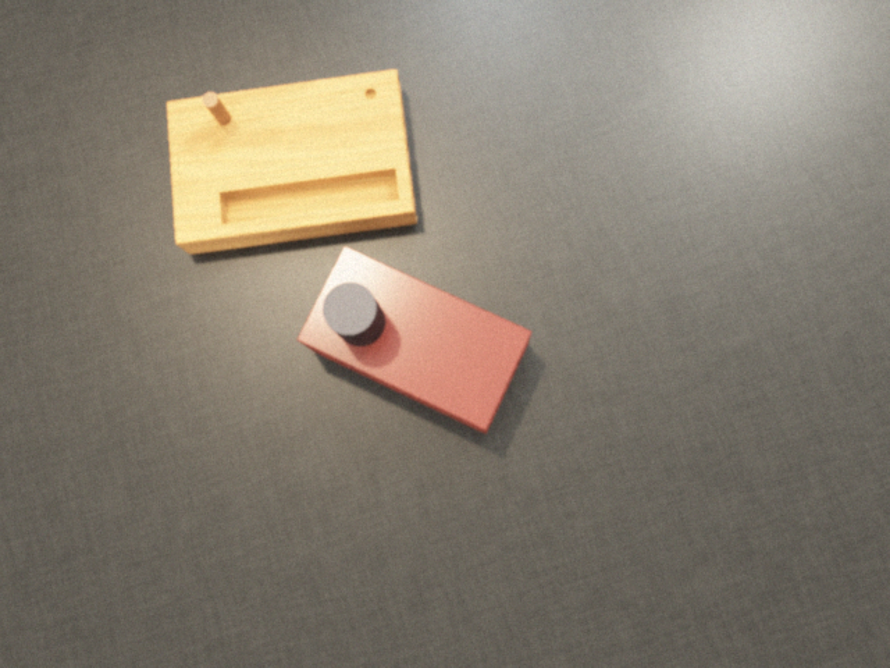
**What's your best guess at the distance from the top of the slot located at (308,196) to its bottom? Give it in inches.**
0.3

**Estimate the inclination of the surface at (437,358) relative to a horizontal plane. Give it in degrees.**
0

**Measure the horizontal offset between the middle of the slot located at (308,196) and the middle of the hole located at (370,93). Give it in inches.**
2.3

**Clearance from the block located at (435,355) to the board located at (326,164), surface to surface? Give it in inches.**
0.7

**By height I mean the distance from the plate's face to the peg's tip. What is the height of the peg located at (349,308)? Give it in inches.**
1.2

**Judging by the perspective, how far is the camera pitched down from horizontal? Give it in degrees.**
79

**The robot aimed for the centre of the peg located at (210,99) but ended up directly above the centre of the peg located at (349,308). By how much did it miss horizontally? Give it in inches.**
5.0

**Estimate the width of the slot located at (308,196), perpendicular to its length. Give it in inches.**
0.6

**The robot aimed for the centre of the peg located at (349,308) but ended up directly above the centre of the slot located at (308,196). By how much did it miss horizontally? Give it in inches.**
2.8

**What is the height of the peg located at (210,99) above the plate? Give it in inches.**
0.8

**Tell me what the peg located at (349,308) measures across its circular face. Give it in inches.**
0.9

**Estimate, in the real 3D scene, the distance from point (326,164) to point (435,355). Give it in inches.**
4.3

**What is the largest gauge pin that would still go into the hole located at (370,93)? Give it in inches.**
0.2

